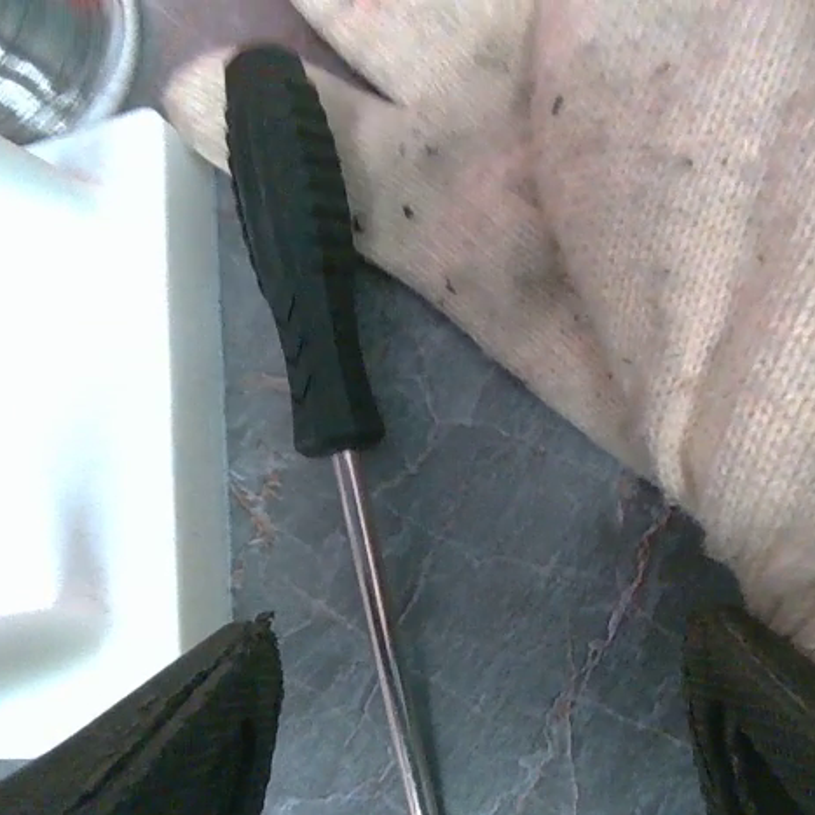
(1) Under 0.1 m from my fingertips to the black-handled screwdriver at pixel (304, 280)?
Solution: yes
